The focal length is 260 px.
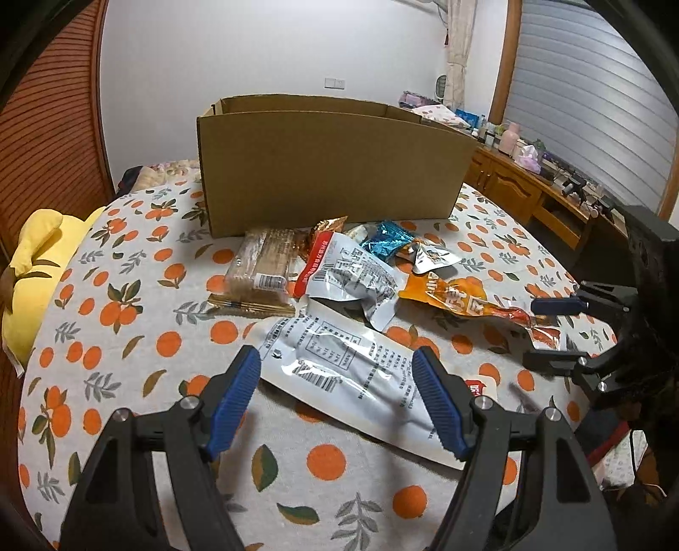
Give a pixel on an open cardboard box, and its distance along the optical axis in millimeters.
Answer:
(331,170), 230 millimeters

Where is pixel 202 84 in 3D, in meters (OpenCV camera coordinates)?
(-0.986, -1.435, 1.293)

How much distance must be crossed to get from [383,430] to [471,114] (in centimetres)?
221.7

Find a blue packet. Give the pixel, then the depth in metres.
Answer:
(386, 244), 0.235 metres

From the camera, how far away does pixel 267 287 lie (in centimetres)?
17.7

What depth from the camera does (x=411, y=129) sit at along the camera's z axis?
220mm

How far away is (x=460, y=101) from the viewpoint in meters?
1.592

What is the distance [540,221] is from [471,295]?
1.311 meters

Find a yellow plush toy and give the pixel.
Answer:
(38,263)

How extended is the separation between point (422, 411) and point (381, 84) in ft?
7.941

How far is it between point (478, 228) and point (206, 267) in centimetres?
35.0

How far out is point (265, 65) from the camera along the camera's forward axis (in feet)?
4.524

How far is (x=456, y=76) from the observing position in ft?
4.719

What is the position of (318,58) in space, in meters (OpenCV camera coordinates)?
(-0.149, -1.719, 1.452)

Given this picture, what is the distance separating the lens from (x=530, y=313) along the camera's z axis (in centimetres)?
21.2

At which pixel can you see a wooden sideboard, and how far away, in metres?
(531, 187), 1.023 metres

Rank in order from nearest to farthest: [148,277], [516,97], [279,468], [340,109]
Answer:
[279,468]
[148,277]
[340,109]
[516,97]

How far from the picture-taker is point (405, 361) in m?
0.156

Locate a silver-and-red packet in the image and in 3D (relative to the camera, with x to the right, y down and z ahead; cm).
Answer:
[348,276], at (0.8, -0.4, 19.2)

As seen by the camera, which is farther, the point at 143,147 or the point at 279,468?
the point at 143,147

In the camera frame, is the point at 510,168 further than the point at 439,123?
Yes

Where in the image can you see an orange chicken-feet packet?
(463, 299)

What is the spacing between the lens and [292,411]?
13.4 centimetres
